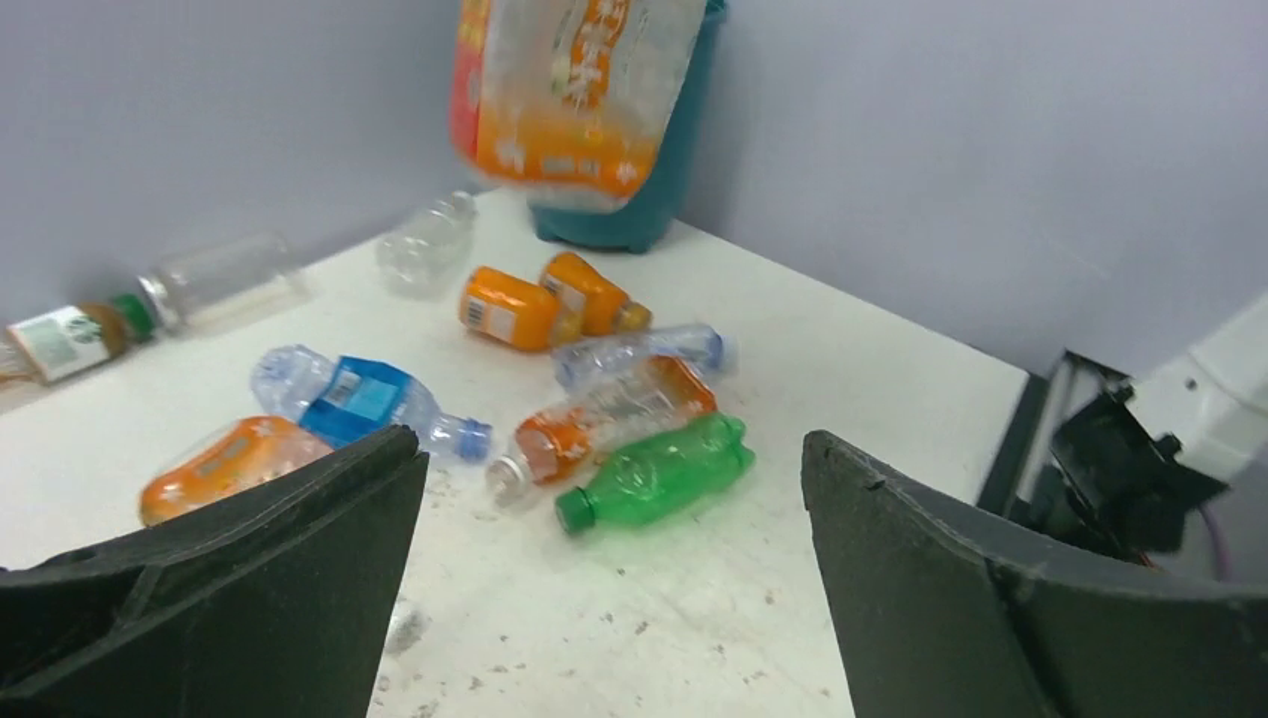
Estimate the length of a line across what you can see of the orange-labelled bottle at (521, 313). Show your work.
Actual size ~ 6.1 cm
Edge pixels: (509, 343), (533, 285)
Size in the image = sqrt((533 - 509)**2 + (343 - 285)**2) = 63 px
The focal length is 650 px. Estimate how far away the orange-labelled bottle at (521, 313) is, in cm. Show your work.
Distance from the camera = focal length * actual size / size in the image = 650 * 6.1 / 63 = 62.9 cm
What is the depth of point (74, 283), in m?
0.558
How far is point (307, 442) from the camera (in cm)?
46.8
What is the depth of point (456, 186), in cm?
86.5
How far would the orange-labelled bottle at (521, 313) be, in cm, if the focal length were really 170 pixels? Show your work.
Distance from the camera = focal length * actual size / size in the image = 170 * 6.1 / 63 = 16.5 cm
